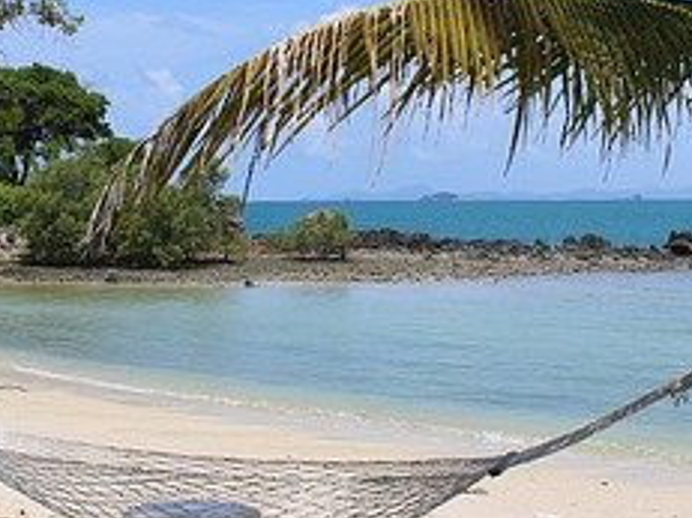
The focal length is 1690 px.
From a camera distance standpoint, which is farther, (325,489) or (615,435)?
(615,435)

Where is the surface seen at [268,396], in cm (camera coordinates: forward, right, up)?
(1788, -83, -145)

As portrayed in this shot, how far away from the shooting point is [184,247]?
40.3 metres

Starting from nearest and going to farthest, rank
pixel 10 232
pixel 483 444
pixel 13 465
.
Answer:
pixel 13 465 < pixel 483 444 < pixel 10 232

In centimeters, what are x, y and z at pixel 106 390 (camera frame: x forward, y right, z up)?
(1740, -248, -136)

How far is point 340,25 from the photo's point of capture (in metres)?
4.02

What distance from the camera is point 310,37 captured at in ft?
13.1

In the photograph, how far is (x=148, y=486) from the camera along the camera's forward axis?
496 centimetres

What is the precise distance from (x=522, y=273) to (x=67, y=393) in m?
25.9

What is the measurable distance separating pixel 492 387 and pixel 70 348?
6.33m

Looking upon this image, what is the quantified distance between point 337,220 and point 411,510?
40253 mm

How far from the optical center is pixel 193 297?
32.8m

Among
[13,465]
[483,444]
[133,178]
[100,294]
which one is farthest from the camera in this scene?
[100,294]

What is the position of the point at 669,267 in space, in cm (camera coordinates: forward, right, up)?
(4483, 839, -21)

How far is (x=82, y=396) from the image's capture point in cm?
1656

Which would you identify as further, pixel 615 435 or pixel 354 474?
pixel 615 435

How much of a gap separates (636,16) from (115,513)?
217cm

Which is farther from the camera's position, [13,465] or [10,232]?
[10,232]

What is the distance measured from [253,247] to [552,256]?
8900mm

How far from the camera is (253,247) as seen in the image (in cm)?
4422

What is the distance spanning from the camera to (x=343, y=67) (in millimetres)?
4099

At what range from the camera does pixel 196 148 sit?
4082mm

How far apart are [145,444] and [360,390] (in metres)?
6.10
